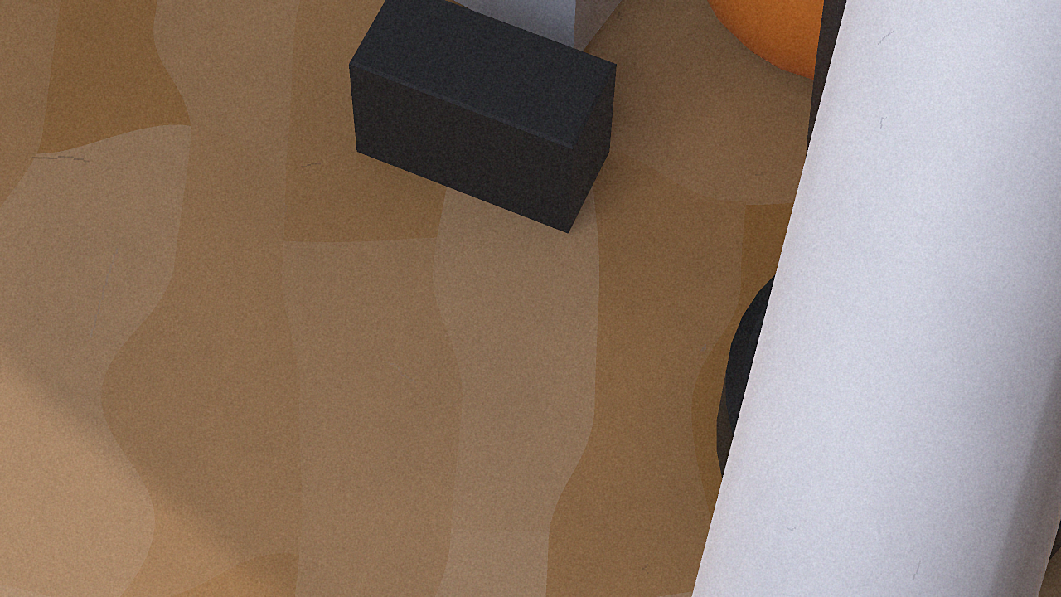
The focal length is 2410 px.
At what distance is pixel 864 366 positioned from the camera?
36.4 cm

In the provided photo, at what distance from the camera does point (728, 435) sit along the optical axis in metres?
0.57

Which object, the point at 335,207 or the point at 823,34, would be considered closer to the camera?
the point at 823,34

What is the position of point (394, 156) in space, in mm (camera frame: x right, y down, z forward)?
(-36, -37, 632)

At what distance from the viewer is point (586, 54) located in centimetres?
60.4

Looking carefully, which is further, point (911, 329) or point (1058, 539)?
point (1058, 539)

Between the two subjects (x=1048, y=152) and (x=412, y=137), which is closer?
(x=1048, y=152)

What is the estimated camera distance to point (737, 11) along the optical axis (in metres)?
0.62

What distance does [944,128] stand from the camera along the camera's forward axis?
35.4cm

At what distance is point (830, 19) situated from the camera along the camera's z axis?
465 millimetres

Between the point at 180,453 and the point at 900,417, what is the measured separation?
0.905 feet

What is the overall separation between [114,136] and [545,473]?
0.493 ft

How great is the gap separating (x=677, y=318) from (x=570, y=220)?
1.49 inches

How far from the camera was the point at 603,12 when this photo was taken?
65.4 centimetres

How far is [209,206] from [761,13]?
152mm

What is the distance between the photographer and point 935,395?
36.1 cm

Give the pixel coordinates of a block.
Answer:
(483, 108)

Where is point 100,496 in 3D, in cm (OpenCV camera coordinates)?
(-10.6, 4.9, 59.2)
